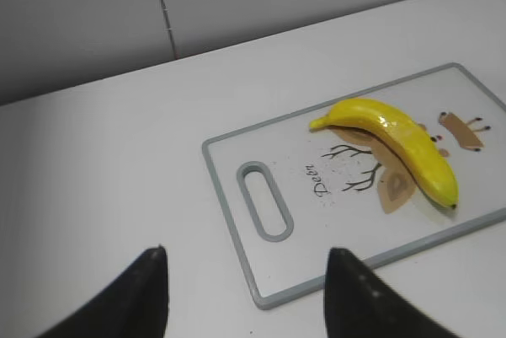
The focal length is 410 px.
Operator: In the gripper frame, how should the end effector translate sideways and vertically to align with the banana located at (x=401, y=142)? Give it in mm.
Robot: right by 174 and down by 59
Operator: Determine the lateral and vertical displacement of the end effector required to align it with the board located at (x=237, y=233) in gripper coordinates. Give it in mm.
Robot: left by 6 and down by 147
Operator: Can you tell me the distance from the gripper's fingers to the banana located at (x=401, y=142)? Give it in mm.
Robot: 383
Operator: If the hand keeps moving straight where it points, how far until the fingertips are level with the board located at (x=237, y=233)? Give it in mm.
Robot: 291
